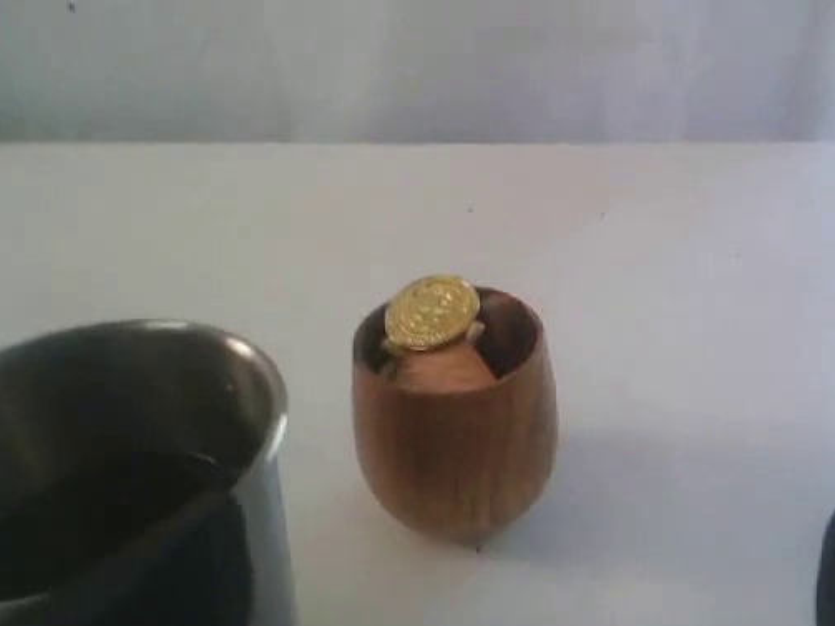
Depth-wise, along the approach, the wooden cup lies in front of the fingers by 133 mm.
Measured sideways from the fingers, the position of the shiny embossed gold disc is 32 mm left.
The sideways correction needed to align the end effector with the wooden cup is 23 mm left.
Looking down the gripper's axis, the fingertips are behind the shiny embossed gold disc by 177 mm.
